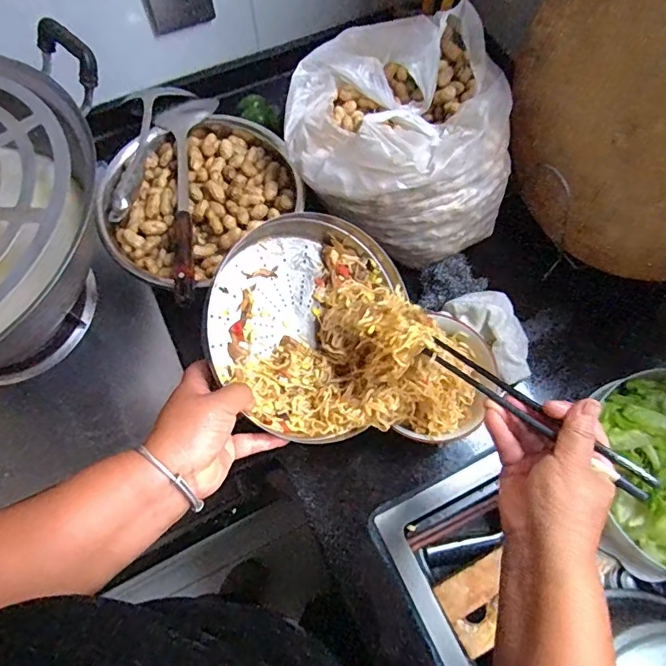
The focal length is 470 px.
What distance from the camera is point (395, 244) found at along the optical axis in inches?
22.91

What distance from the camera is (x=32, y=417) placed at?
1.800 feet

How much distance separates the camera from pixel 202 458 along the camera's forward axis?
0.346 meters

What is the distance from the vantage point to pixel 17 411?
54.8 cm

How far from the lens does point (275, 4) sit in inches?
26.31

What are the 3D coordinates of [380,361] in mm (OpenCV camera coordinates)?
(44, 27, 439)

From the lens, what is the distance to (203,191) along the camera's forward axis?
570 mm

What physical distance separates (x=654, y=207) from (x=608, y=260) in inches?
3.22

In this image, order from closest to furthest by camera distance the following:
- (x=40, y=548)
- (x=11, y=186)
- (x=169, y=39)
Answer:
1. (x=40, y=548)
2. (x=11, y=186)
3. (x=169, y=39)

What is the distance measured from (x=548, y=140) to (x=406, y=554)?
0.505 m

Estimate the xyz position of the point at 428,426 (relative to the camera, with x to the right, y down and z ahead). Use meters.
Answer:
(0.103, 0.100, 0.511)

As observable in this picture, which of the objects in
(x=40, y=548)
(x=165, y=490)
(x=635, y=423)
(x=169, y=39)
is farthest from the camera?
(x=169, y=39)

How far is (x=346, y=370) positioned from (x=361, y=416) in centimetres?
5.7

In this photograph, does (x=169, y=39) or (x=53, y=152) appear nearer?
(x=53, y=152)

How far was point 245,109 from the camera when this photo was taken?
61.5 cm

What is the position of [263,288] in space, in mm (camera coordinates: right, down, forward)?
(-68, -43, 463)

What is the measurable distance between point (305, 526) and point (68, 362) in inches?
13.65

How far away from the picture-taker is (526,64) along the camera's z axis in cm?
56.0

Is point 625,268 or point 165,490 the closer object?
point 165,490

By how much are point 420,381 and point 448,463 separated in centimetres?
15.1

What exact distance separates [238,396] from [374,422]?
0.145 metres

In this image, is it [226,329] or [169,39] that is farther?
[169,39]

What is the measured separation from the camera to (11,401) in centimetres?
55.0
